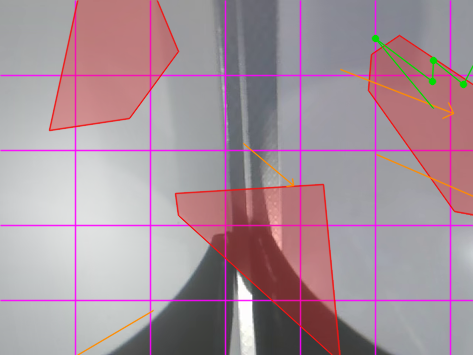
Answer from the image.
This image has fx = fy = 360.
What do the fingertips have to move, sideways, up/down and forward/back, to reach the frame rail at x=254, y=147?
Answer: That's 0.002 metres to the right, 0.043 metres up and 0.000 metres back.
